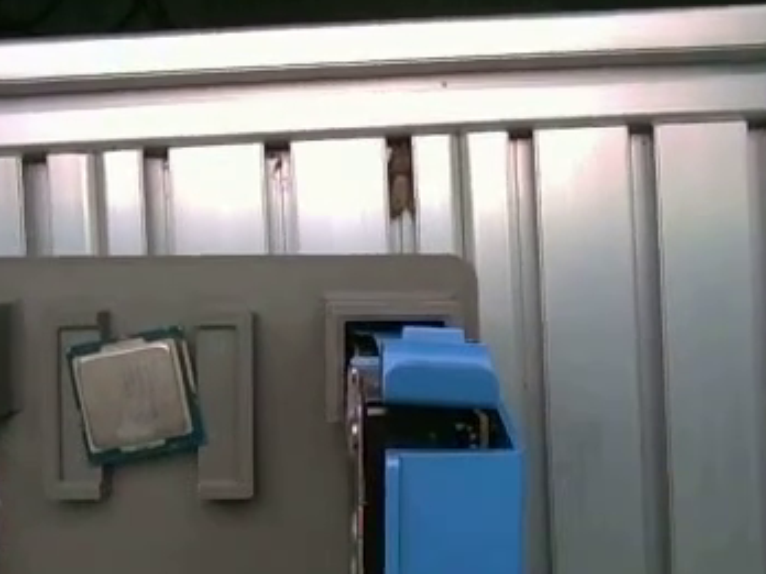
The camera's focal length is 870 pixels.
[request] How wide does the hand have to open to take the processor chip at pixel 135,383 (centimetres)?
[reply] 4 centimeters wide.
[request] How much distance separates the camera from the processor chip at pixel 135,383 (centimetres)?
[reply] It's roughly 27 centimeters from the lens.
